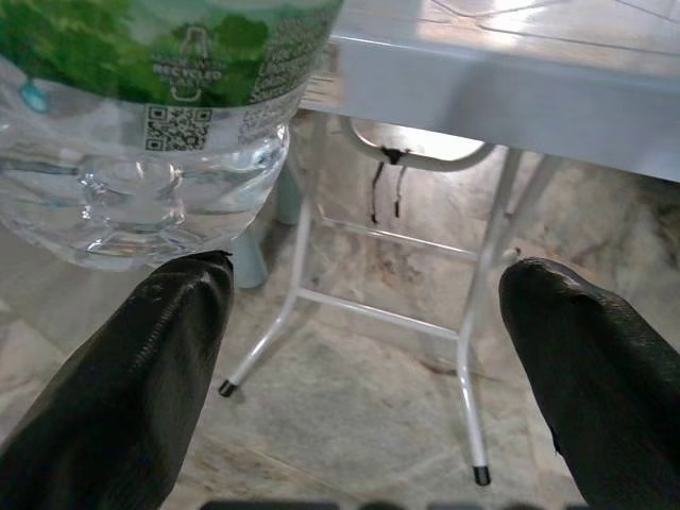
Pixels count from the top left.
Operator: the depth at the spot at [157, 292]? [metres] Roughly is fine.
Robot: about 0.07 metres
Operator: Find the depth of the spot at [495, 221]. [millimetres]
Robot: about 718 millimetres
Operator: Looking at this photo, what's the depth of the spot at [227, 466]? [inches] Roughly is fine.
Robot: about 31 inches
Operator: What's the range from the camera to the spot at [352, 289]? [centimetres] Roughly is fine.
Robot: about 103 centimetres
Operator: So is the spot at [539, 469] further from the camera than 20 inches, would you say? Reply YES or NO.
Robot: YES
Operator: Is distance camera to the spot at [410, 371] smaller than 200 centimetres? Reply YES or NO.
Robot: YES
